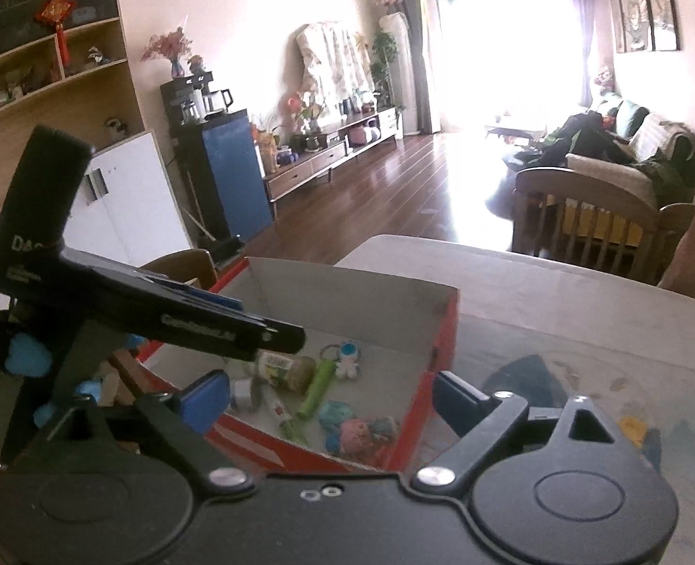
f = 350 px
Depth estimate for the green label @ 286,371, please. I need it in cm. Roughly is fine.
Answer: 38
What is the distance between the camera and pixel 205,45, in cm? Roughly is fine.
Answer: 205
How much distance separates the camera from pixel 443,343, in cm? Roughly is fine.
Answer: 32
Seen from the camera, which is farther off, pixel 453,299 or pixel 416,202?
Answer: pixel 416,202
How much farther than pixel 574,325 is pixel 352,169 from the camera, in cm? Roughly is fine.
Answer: 318
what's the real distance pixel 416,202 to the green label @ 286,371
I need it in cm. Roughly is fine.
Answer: 254
